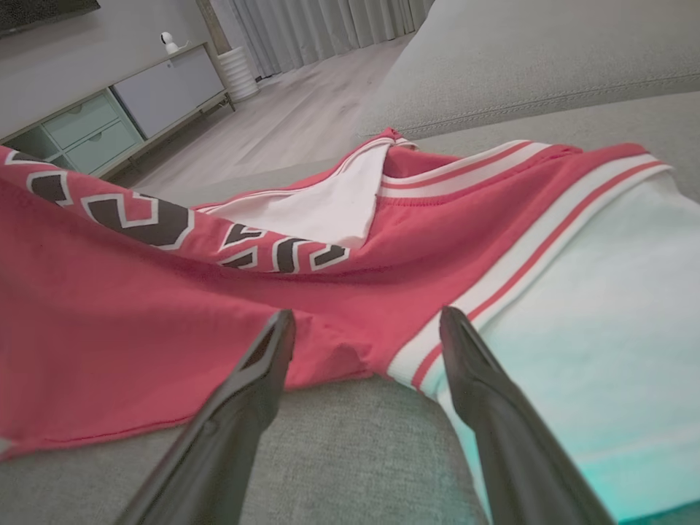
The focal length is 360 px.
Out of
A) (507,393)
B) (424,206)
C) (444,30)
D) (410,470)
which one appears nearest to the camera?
(507,393)

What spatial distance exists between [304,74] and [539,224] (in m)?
3.486

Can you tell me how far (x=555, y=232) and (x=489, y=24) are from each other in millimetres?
647

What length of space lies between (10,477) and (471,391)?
0.775 feet

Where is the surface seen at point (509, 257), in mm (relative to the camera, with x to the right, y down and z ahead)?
(70, -2, 156)

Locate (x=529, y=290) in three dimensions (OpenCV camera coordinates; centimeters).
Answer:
(7.4, 1.2, 14.5)

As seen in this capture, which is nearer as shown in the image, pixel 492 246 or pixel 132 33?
pixel 492 246

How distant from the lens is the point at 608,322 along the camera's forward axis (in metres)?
0.124

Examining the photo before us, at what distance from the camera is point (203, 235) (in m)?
0.171

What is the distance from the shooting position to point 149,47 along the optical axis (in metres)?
2.644

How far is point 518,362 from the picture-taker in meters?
0.123

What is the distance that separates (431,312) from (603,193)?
0.093 m

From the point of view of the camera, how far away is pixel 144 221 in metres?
0.169

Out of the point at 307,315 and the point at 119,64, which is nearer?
the point at 307,315

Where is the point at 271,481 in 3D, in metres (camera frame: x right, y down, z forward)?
(-0.028, 0.078, 0.123)

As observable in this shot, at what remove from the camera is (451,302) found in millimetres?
148

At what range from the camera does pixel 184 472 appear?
0.060 meters

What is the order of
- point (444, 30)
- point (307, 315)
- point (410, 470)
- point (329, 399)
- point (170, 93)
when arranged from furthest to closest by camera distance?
point (170, 93), point (444, 30), point (307, 315), point (329, 399), point (410, 470)

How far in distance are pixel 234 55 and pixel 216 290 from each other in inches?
132.21

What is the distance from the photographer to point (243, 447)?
70 mm

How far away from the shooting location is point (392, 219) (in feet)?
0.688

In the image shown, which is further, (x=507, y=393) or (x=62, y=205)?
(x=62, y=205)

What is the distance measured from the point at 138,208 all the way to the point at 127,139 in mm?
2351
